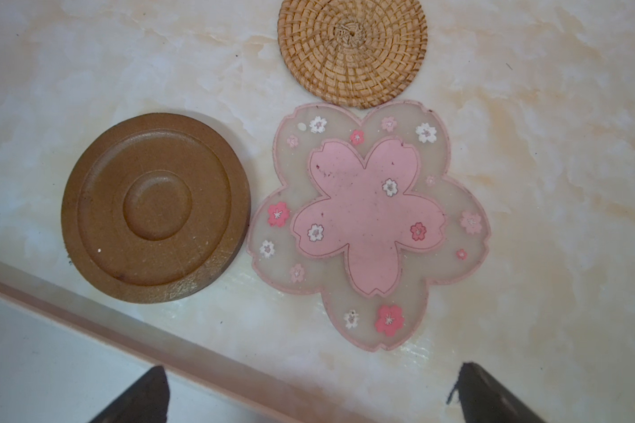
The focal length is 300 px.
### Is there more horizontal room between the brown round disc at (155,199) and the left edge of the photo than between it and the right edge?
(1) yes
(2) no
2

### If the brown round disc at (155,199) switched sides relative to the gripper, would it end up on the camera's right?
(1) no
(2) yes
2

